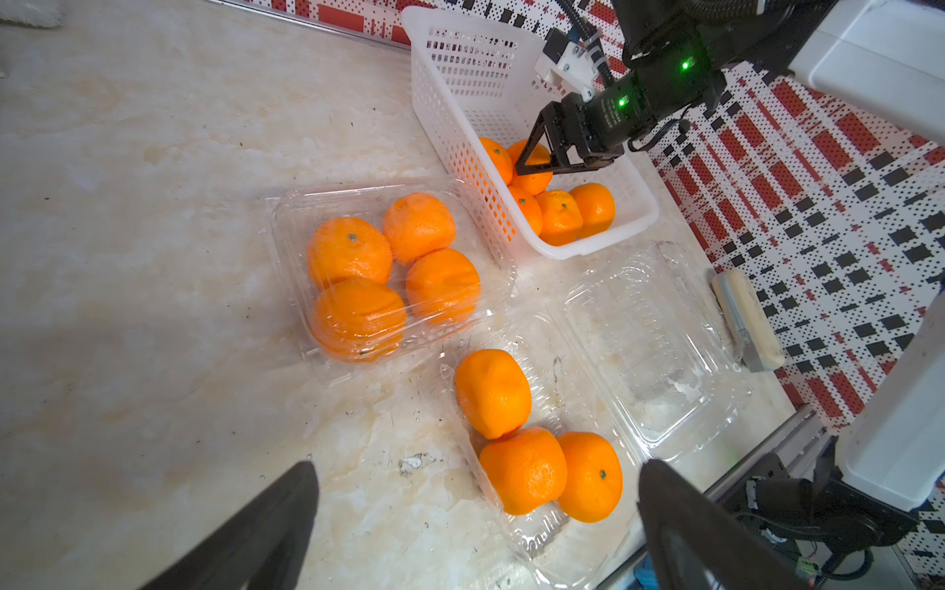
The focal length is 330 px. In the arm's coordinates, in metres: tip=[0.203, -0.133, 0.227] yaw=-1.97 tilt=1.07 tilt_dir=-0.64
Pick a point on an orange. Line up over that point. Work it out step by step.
Orange: at (493, 390)
Spot straight below the gripper: (365, 498)
Gap right in the picture ≈ 0.081 m
Gap up in the picture ≈ 0.073 m
Picture right, in the arm's axes = (cos(yaw), sin(yaw)) = (cos(-1.97), sin(-1.97)) = (-0.389, -0.921)
Picture up, in the arm's axes = (-sin(yaw), cos(yaw)) = (0.921, -0.389)
Move = gap right * picture right + gap up * picture up = 0.081 * (-0.389, -0.921) + 0.073 * (0.921, -0.389) = (0.036, -0.103) m
Goal = tip + move = (0.203, -0.133) + (0.036, -0.103) = (0.239, -0.236) m
Length of the move = sqrt(0.036^2 + (-0.103)^2) = 0.109 m
Lined up before the move (within 0.02 m)? 0.109 >= 0.02, so no
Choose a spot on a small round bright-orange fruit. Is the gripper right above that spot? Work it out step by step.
Small round bright-orange fruit: at (588, 500)
Spot straight below the gripper: (365, 498)
Gap right in the picture ≈ 0.186 m
Gap up in the picture ≈ 0.000 m
Picture right, in the arm's axes = (cos(yaw), sin(yaw)) = (cos(-1.97), sin(-1.97)) = (-0.389, -0.921)
Picture up, in the arm's axes = (-sin(yaw), cos(yaw)) = (0.921, -0.389)
Move = gap right * picture right + gap up * picture up = 0.186 * (-0.389, -0.921) + 0.000 * (0.921, -0.389) = (-0.072, -0.171) m
Goal = tip + move = (0.203, -0.133) + (-0.072, -0.171) = (0.131, -0.304) m
Length of the move = sqrt((-0.072)^2 + (-0.171)^2) = 0.186 m
Lined up (within 0.02 m)? 0.186 >= 0.02, so no
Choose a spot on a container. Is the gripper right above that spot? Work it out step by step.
Container: at (300, 210)
Spot straight below the gripper: (365, 498)
Gap right in the picture ≈ -0.108 m
Gap up in the picture ≈ 0.239 m
Picture right, in the arm's axes = (cos(yaw), sin(yaw)) = (cos(-1.97), sin(-1.97)) = (-0.389, -0.921)
Picture up, in the arm's axes = (-sin(yaw), cos(yaw)) = (0.921, -0.389)
Move = gap right * picture right + gap up * picture up = -0.108 * (-0.389, -0.921) + 0.239 * (0.921, -0.389) = (0.262, 0.006) m
Goal = tip + move = (0.203, -0.133) + (0.262, 0.006) = (0.465, -0.127) m
Length of the move = sqrt(0.262^2 + 0.006^2) = 0.262 m
Lined up (within 0.02 m)? 0.262 >= 0.02, so no
